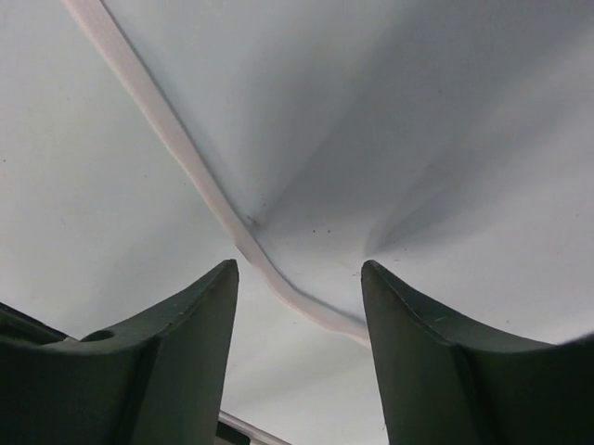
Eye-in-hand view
Which would the camera see as farther away: the spot at pixel [314, 368] or the spot at pixel [497, 146]? Answer in JSON. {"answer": "spot at pixel [314, 368]"}
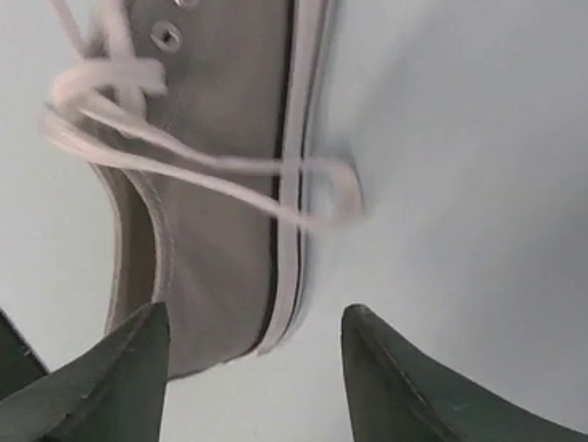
Which would the camera see as farther away: the spot at pixel [342, 26] or the spot at pixel [23, 26]? Answer in JSON. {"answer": "spot at pixel [23, 26]"}
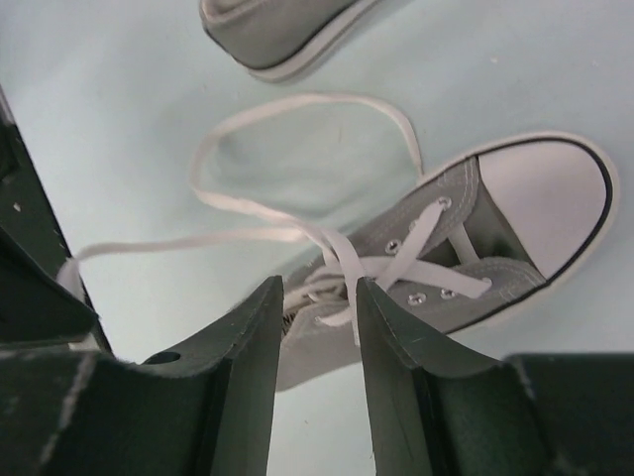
Which would the camera see as farther away: the spot at pixel [498, 243] or the spot at pixel [446, 134]? Answer in JSON. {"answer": "spot at pixel [446, 134]"}
